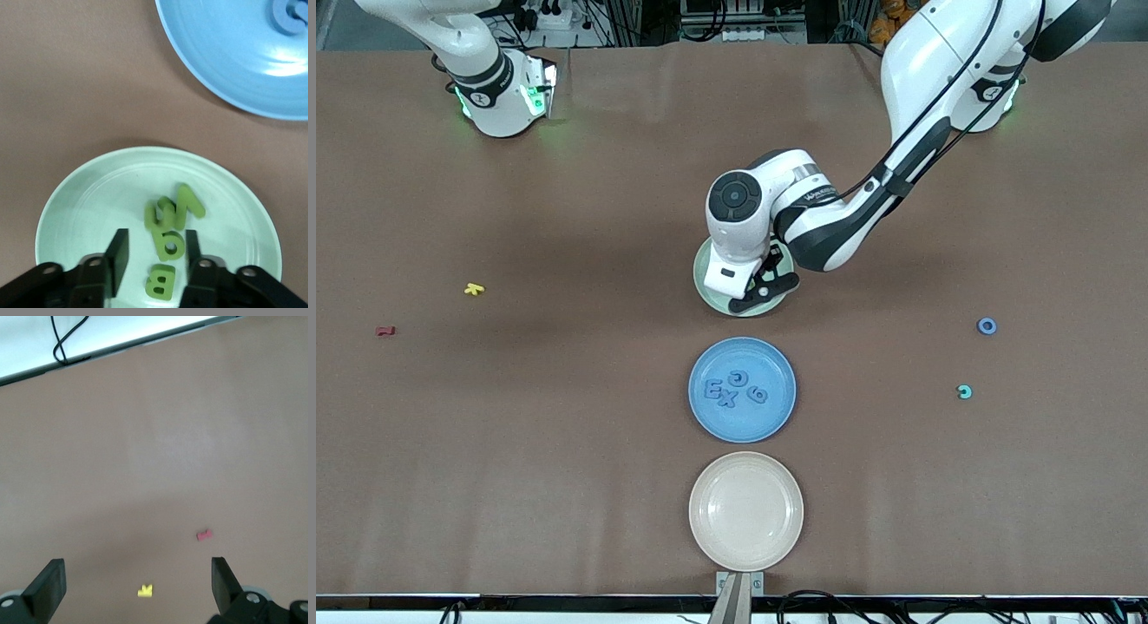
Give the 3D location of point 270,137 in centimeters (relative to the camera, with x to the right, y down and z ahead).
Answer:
(9.3, -1.3, 19.2)

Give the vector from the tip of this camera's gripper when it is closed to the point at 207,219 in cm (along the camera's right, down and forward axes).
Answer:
(4.3, -0.9, 4.2)

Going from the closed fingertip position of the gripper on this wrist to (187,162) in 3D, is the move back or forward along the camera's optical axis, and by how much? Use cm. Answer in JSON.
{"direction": "forward", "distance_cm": 2.5}

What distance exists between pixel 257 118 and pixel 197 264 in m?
0.127

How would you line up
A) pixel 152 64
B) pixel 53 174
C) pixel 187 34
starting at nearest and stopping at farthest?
pixel 187 34, pixel 152 64, pixel 53 174

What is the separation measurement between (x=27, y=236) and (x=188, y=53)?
0.719ft

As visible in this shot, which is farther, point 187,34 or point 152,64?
point 152,64

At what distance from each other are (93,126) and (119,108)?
2.7 centimetres

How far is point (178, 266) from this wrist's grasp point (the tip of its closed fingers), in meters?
0.068

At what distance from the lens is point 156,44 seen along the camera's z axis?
0.192 meters

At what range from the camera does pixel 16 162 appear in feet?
0.754

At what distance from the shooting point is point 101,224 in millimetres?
221

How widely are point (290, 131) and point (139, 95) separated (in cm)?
12.4

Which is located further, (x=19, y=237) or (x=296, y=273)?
(x=19, y=237)

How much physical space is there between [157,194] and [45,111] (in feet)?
0.386

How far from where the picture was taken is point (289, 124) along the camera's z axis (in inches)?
7.40

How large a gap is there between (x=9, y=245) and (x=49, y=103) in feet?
0.476

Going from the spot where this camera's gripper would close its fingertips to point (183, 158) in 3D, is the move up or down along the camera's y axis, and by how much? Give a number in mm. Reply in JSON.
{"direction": "up", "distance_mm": 61}

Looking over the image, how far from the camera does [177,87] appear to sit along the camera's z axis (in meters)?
0.196

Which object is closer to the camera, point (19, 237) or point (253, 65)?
point (253, 65)

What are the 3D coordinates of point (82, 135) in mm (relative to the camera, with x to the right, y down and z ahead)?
(-60, -16, 216)

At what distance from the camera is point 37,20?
203 millimetres

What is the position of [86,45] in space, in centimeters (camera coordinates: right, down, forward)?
(-5.3, -8.6, 20.1)

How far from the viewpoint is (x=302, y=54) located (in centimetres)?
17.3

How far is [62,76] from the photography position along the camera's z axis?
208mm

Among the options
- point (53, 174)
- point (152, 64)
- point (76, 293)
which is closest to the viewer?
point (76, 293)

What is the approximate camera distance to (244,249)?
0.667ft
